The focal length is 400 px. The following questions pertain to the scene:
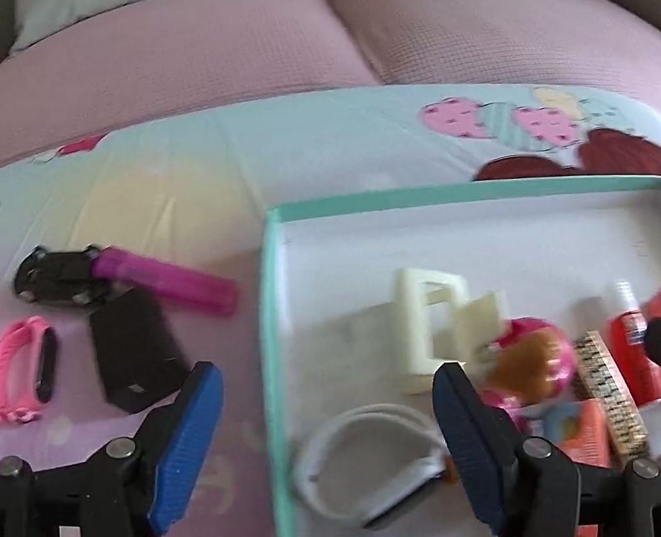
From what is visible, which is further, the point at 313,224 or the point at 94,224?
the point at 94,224

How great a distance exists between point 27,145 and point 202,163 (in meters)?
0.256

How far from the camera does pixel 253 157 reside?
272 mm

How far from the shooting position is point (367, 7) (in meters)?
0.507

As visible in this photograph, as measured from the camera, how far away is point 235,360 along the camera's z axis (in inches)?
7.61

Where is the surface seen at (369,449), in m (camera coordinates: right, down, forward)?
(0.017, 0.080, 0.163)

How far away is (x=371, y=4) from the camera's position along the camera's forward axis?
51.0cm

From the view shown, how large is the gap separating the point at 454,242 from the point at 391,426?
0.115 metres

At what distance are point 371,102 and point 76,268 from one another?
25.3 cm

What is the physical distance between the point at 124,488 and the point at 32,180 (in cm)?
33.6

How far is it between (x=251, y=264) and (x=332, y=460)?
114 mm

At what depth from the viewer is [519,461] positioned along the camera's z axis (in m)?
0.071

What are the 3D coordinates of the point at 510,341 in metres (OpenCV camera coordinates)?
(0.073, 0.030, 0.151)

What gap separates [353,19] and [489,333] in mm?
528

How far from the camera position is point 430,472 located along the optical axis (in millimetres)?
128

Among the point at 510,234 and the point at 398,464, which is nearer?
the point at 398,464

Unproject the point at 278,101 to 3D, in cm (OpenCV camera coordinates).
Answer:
(-4.4, -14.1, 31.7)

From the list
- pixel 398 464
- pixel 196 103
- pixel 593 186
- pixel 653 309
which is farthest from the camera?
pixel 196 103

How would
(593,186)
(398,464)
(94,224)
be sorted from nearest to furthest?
(398,464)
(593,186)
(94,224)

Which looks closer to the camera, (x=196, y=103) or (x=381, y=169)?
(x=381, y=169)

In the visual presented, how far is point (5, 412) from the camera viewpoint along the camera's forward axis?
0.159 metres

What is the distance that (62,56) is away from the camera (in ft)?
1.459

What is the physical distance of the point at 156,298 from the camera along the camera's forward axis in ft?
0.696
